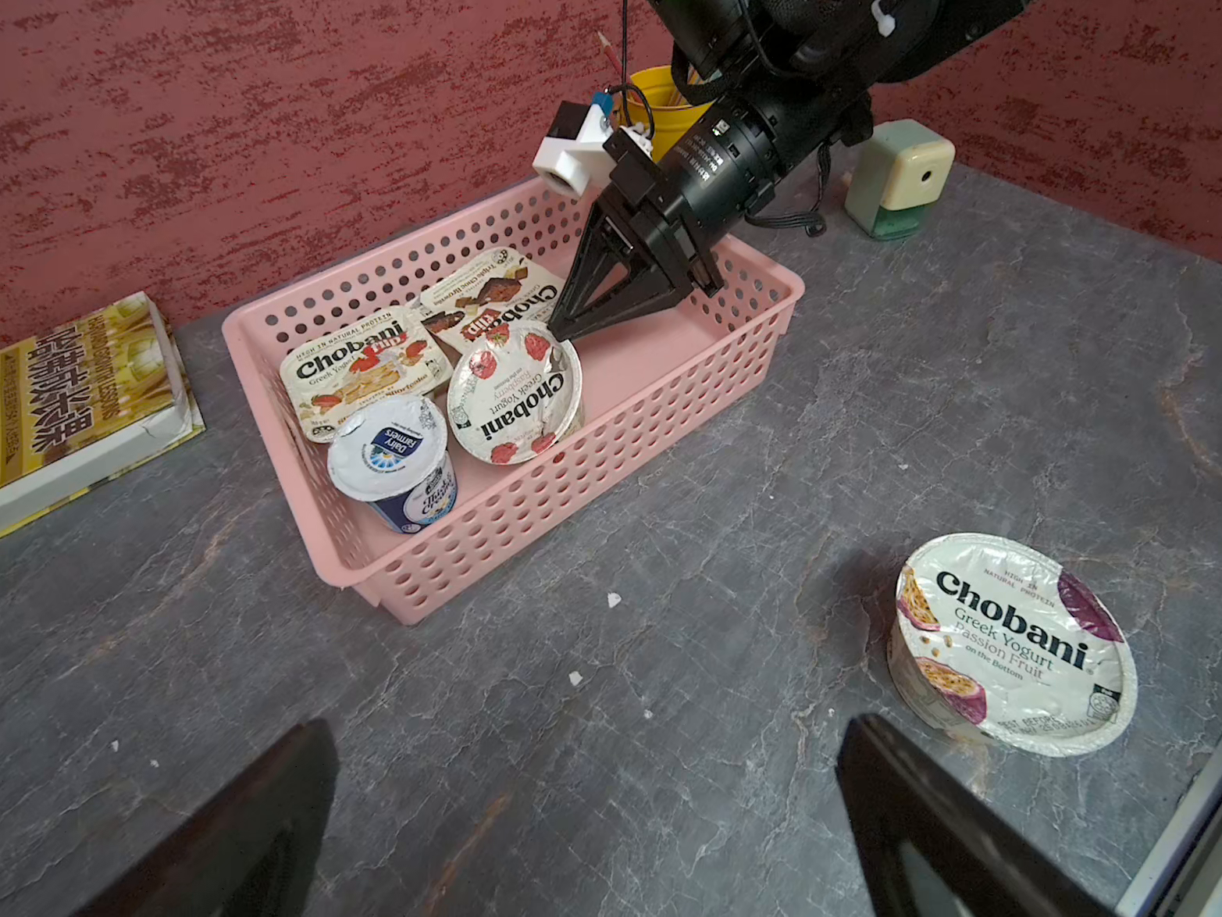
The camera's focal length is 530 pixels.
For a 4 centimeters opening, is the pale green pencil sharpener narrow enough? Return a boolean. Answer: false
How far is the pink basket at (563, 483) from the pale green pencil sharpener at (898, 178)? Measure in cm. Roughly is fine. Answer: about 41 centimeters
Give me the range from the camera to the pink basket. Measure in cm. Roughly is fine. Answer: about 32 centimeters
